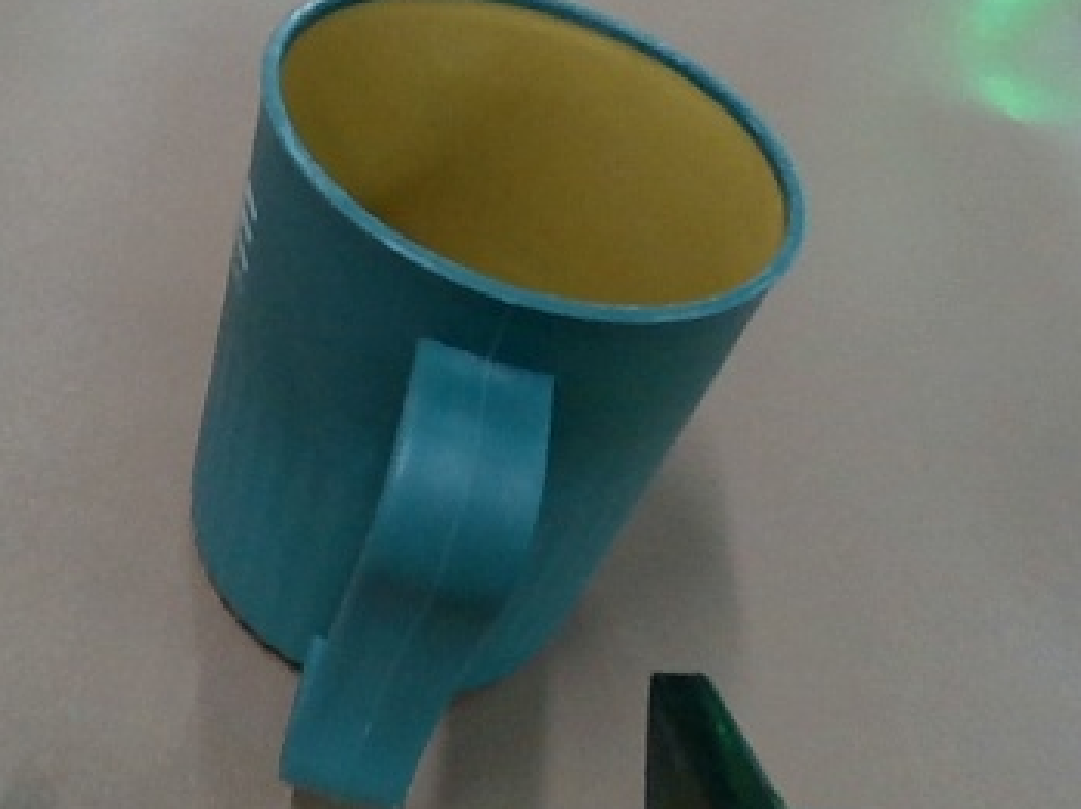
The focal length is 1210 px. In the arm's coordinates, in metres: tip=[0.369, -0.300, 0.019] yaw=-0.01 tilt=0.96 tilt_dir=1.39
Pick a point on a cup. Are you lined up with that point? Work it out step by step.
Cup: pixel (459, 351)
Going straight down, the gripper lands at: (299, 694)
Error right in the picture ≈ 0.010 m
Error up in the picture ≈ 0.020 m
Picture right, in the arm's axes = (cos(yaw), sin(yaw)) = (cos(-0.01), sin(-0.01)) = (1.000, -0.010)
Picture up, in the arm's axes = (-sin(yaw), cos(yaw)) = (0.010, 1.000)
Move = error right × picture right + error up × picture up = 0.010 × (1.000, -0.010) + 0.020 × (0.010, 1.000) = (0.010, 0.020) m
Goal = tip + move = (0.369, -0.300) + (0.010, 0.020) = (0.379, -0.280) m
Distance to move = √(0.010² + 0.020²) = 0.022 m
Lined up (within 0.02 m)? 0.022 ≥ 0.02, so no
